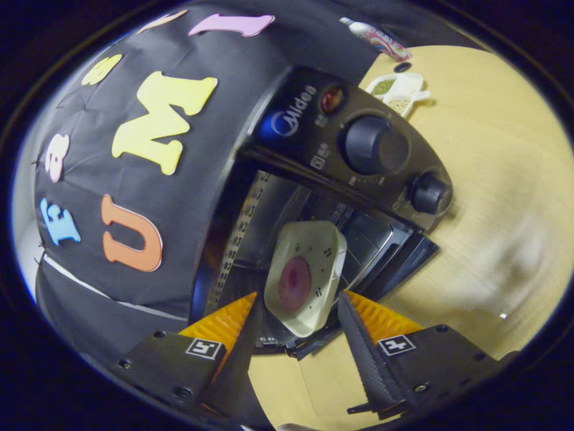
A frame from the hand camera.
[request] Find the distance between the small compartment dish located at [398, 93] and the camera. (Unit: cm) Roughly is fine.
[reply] 23 cm.
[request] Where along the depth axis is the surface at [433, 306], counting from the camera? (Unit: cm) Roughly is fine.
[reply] 13 cm.
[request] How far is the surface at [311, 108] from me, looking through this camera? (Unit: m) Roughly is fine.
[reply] 0.07 m.
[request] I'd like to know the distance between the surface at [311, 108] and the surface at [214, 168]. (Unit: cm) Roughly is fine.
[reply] 55 cm.
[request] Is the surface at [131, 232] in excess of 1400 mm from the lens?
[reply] No.
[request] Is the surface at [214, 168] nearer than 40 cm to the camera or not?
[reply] No.
